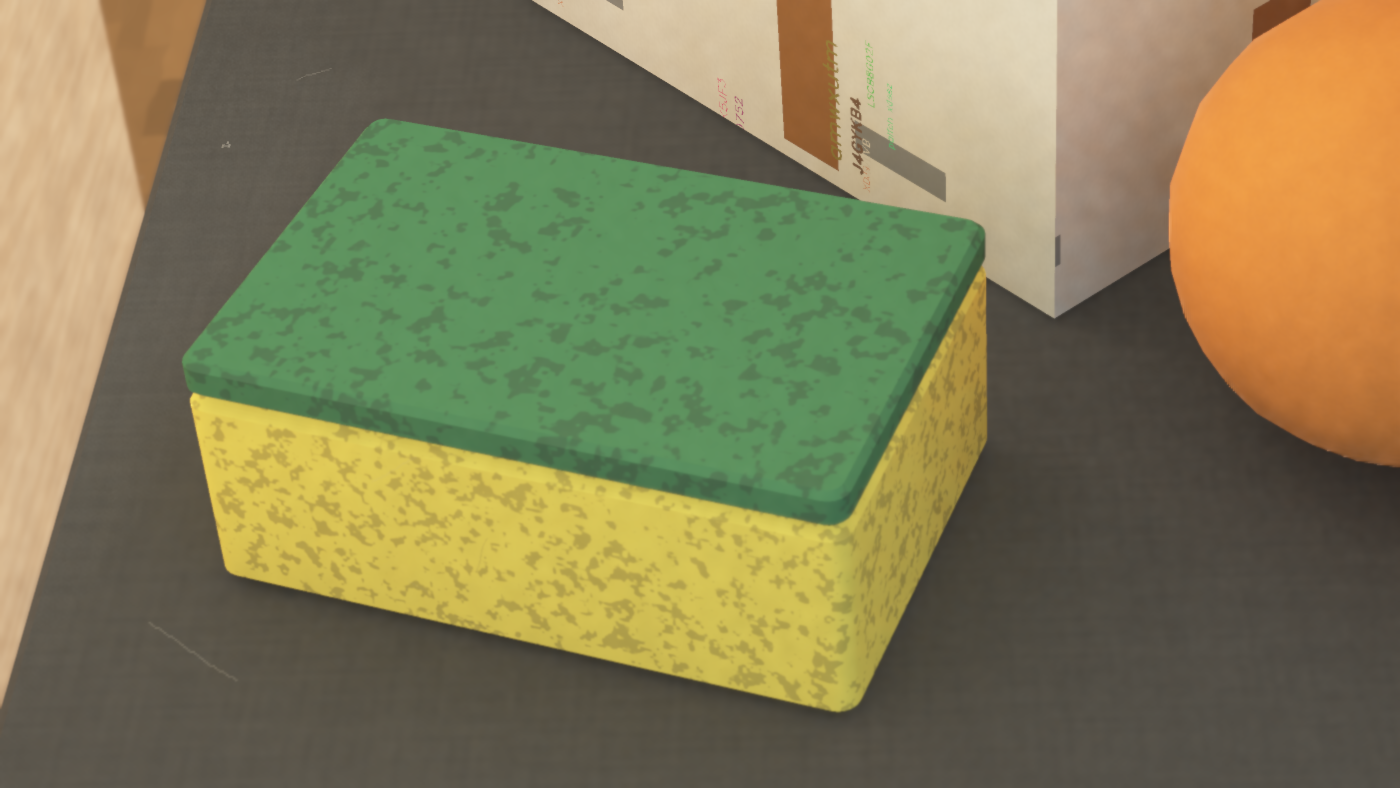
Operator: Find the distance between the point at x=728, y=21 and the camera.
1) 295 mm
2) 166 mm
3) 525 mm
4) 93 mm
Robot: 3)
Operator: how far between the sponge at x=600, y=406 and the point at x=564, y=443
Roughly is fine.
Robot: 8 mm
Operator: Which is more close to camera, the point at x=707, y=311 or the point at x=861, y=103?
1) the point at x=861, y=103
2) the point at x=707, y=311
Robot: 2)
